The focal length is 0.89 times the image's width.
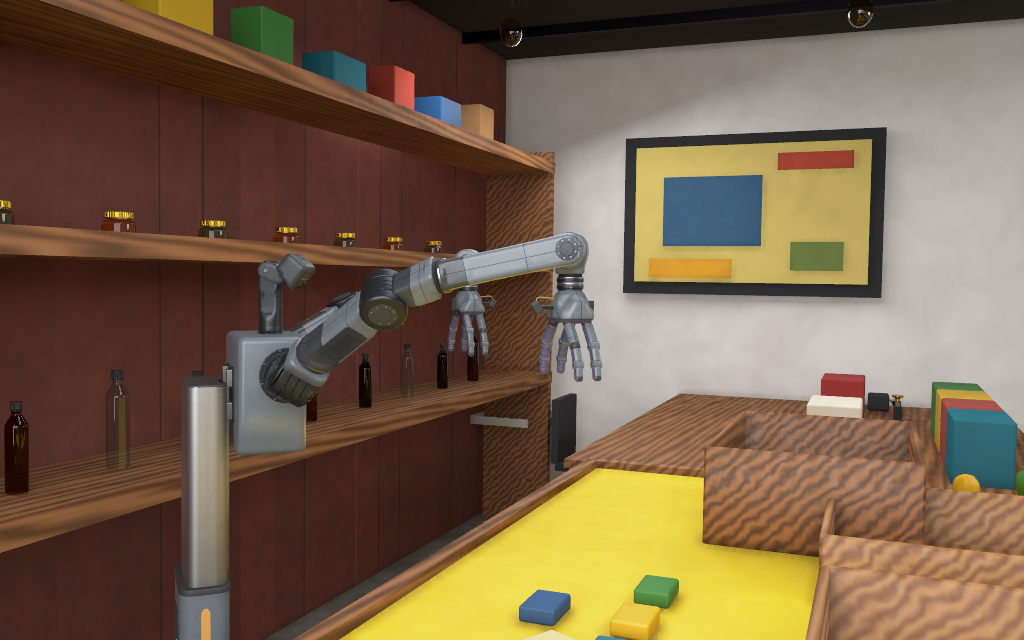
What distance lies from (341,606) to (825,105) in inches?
180.07

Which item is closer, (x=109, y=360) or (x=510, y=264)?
(x=510, y=264)

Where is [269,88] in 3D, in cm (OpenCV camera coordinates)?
(-97.3, -92.9, 367.9)

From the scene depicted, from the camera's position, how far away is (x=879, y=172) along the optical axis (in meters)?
6.196

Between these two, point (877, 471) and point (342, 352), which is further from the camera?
point (877, 471)

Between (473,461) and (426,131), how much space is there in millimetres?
2962

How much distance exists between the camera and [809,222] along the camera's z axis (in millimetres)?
6351

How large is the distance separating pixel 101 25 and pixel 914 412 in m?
5.253

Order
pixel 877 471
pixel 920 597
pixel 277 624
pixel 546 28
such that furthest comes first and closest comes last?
1. pixel 546 28
2. pixel 277 624
3. pixel 877 471
4. pixel 920 597

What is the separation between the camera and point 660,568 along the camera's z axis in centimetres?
256.1

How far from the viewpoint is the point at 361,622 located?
2118 mm

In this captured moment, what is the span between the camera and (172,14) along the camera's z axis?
126.65 inches

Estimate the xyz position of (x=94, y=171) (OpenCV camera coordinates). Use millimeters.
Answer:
(-1580, -562, 3471)

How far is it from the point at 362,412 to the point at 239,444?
2.255m

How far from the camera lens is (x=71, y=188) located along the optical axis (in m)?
3.374

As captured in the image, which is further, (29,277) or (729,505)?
(29,277)

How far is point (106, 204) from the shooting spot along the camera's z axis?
11.580ft

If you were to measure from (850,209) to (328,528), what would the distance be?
13.146 ft

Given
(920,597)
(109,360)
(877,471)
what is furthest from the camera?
(109,360)

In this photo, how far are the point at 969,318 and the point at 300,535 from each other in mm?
4496

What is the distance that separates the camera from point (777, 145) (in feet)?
21.028

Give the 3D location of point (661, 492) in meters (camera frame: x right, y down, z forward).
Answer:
(0.566, 0.654, 3.474)

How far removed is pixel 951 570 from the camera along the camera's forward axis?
2.163m
